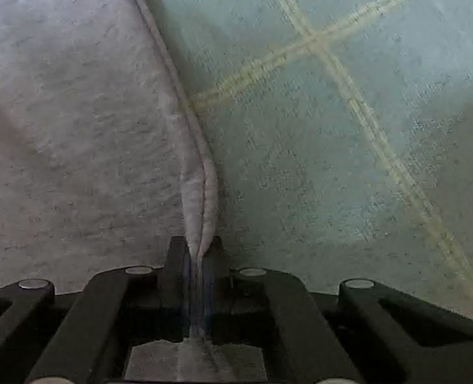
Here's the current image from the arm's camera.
- the point at (x=189, y=8) z distance from camera: 188 mm
- less depth (the point at (x=59, y=346) vs the point at (x=460, y=56)): the point at (x=59, y=346)
- camera depth of the point at (x=238, y=245): 153 mm
- measured depth of the point at (x=143, y=167): 163 mm
- the point at (x=306, y=238) depth (from camera): 151 mm
